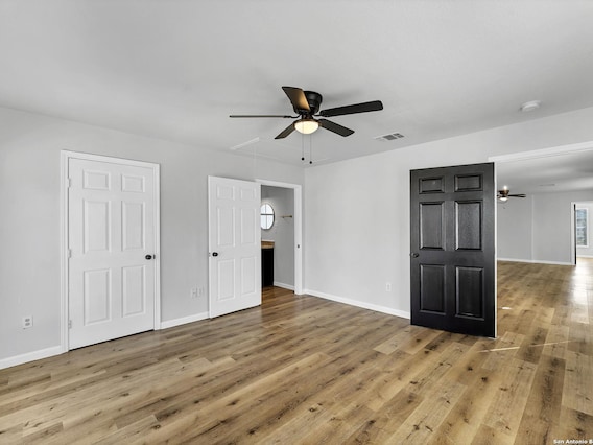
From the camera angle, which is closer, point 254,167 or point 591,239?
point 254,167

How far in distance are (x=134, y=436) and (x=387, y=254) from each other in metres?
3.74

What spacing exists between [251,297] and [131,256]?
196cm

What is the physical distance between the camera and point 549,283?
257 inches

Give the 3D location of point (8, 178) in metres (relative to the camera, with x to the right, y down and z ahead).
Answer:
(-2.87, -0.45, 3.07)

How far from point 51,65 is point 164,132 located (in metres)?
1.54

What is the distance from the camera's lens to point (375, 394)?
2.40m

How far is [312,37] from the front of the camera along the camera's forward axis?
1836 mm

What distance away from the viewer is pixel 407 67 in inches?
85.3

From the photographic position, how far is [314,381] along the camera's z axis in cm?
262

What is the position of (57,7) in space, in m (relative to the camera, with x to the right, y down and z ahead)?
(-1.29, -1.16, 1.65)

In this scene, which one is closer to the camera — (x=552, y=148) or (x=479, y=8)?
(x=479, y=8)

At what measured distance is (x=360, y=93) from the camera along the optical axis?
2.58 meters

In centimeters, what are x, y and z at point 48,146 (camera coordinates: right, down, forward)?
(-267, -82, 329)

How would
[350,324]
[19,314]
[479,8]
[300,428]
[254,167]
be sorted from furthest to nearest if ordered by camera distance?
[254,167] → [350,324] → [19,314] → [300,428] → [479,8]

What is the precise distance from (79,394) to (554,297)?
23.8 feet

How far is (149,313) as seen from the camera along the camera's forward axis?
399 cm

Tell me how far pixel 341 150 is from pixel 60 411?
13.9 feet

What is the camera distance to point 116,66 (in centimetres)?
222

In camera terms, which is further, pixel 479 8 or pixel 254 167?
pixel 254 167

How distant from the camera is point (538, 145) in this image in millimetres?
3156

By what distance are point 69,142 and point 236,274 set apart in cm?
274

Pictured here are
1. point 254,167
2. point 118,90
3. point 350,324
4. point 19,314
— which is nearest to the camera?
point 118,90
